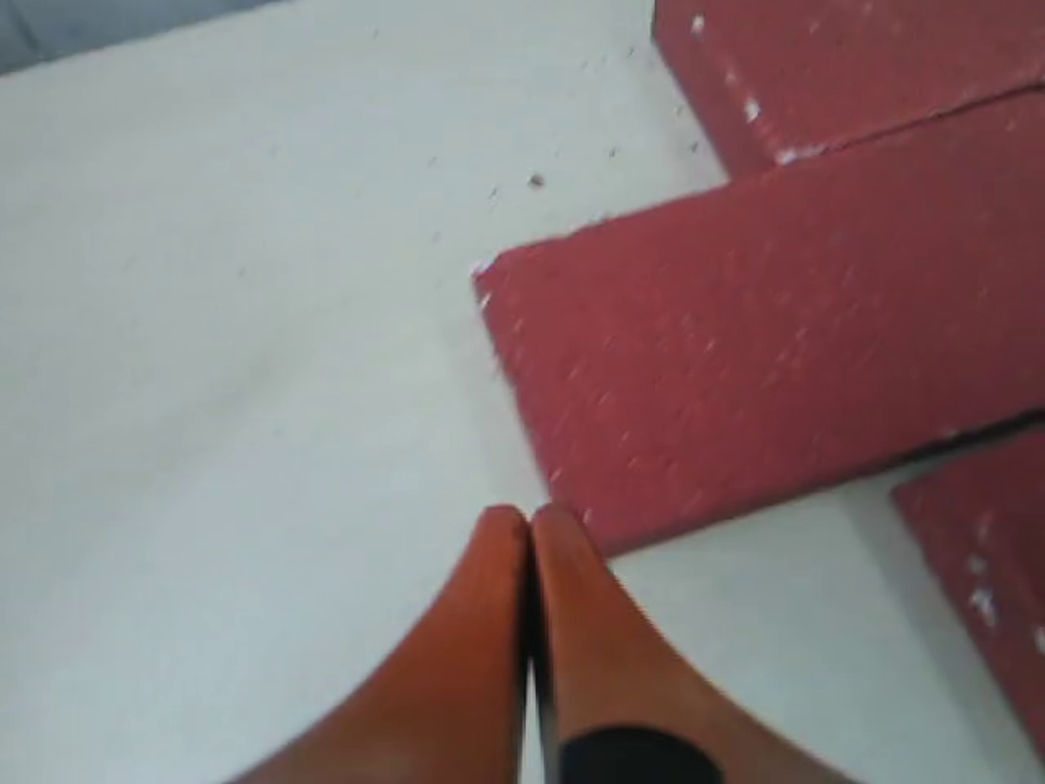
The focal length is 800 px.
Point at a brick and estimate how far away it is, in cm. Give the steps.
Position in the image: (724, 351)
Endpoints: (755, 179), (847, 477)
Apparent size = √((847 - 755)² + (477 - 179)²) = 312 px
Physical size ≈ 11.8 cm
Depth = focal length · physical size / apparent size = 800 · 11.8 / 312 = 30.3 cm
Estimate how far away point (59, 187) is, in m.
0.38
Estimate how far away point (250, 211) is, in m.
0.38
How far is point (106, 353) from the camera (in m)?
0.35
